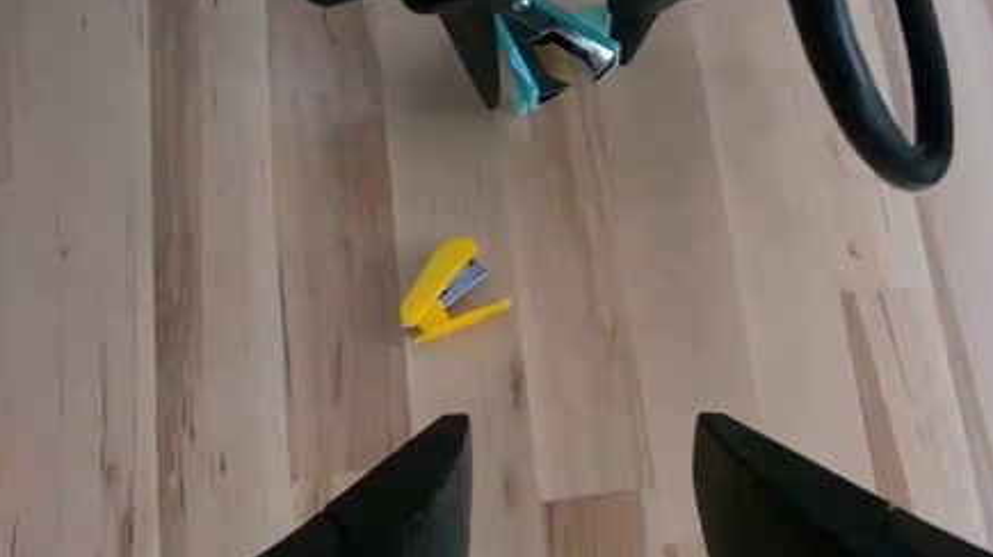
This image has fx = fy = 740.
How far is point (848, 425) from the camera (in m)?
0.295
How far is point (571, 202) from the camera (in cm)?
29.8
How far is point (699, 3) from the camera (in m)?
0.325
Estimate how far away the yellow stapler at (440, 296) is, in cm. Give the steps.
Physical span ~ 3.6 cm
Edge pixels: (402, 319), (485, 271)
Apparent span = sqrt((485 - 402)**2 + (319 - 271)**2) = 96 px
Depth = focal length * physical span / apparent span = 740 * 3.6 / 96 = 27.8 cm
